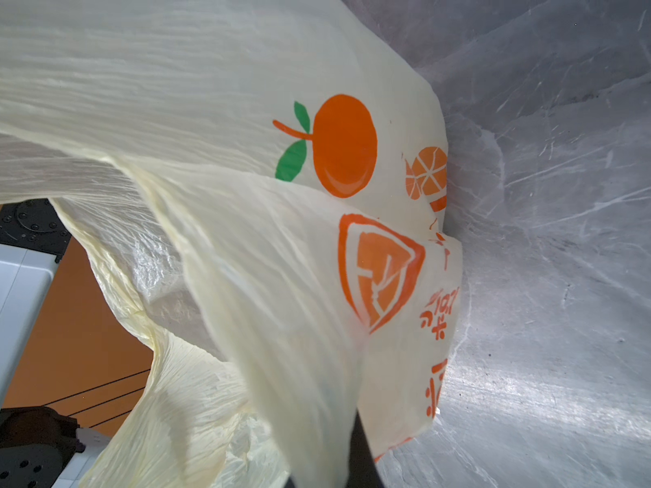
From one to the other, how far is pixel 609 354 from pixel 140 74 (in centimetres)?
31.0

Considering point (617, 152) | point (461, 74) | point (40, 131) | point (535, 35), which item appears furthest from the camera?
point (461, 74)

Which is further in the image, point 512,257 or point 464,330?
point 464,330

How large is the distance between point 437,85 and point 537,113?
98 millimetres

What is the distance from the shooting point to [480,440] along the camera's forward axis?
0.868ft

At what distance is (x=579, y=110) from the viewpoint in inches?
7.87

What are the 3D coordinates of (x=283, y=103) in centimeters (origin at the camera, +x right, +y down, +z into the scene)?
(-1.5, -4.9, 10.1)

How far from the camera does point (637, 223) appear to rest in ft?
0.598

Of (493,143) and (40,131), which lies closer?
(40,131)

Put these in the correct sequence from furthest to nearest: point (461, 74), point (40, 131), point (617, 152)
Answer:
point (461, 74) → point (617, 152) → point (40, 131)

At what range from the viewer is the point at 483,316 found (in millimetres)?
256

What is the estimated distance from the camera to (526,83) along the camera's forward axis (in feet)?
0.731

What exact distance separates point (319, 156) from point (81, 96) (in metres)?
0.073

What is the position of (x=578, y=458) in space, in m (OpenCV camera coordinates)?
(0.200, 0.158, 0.212)

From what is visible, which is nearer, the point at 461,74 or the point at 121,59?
the point at 121,59

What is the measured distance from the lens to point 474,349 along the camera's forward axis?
0.264m

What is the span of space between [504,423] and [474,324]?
3.33 inches

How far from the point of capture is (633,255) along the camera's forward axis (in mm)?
184

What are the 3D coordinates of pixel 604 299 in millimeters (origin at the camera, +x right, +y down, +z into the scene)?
(207, 38, 196)

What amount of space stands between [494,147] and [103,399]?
0.865 meters

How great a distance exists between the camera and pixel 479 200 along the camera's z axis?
254 millimetres

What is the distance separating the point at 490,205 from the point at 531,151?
5.1cm

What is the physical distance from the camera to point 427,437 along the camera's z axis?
0.996 feet
